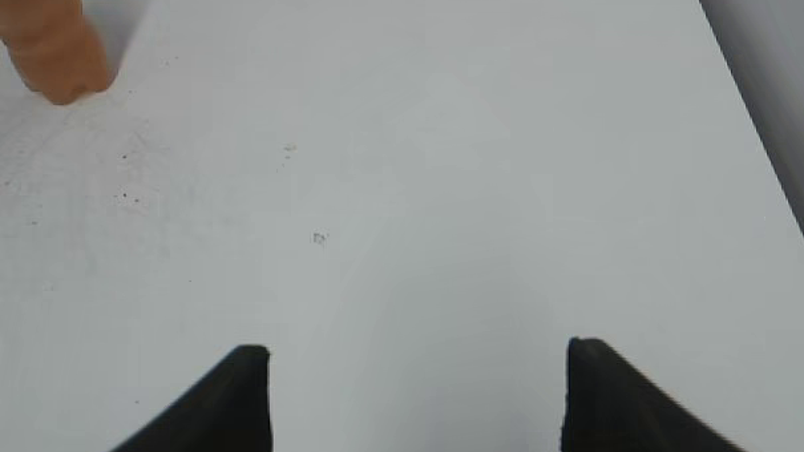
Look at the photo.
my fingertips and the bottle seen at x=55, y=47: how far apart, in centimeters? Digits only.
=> 42.5
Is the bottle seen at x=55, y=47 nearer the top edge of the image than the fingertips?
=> yes
